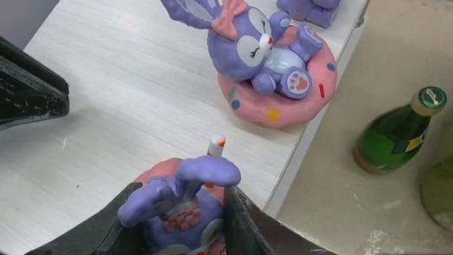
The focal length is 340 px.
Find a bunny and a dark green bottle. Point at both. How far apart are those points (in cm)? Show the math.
Bunny: at (243, 36), depth ≈ 15.5 cm
Dark green bottle: at (391, 139), depth ≈ 40.0 cm
Gap across the image ≈ 22.0 cm
Depth gap = 40.0 − 15.5 = 24.5 cm
Distance = √(gap across the image² + depth gap²) = √(22.0² + 24.5²) = 32.9 cm
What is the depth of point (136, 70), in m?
0.219
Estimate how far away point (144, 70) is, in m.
0.217
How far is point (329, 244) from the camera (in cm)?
48.0
